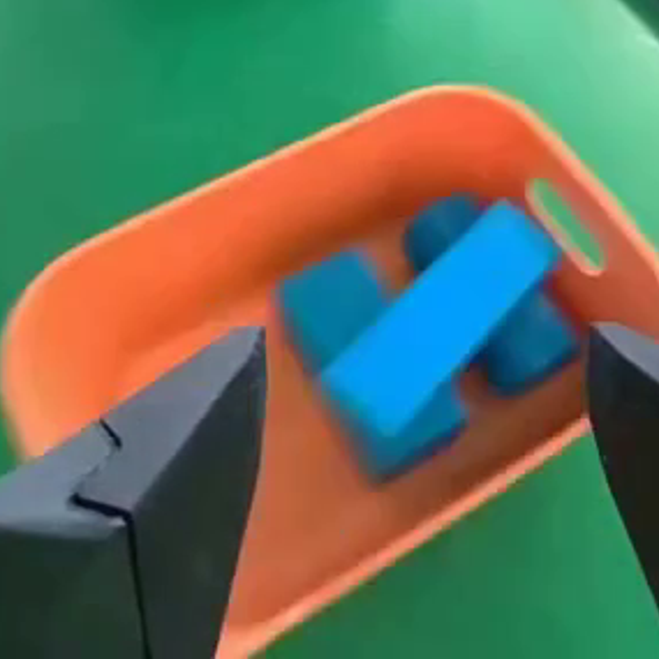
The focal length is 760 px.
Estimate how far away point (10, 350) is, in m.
0.173
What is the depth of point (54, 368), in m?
0.189
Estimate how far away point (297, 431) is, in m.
0.221
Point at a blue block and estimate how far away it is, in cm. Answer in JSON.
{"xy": [401, 366], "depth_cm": 18.6}
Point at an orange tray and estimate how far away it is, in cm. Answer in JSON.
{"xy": [169, 280], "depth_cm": 21.1}
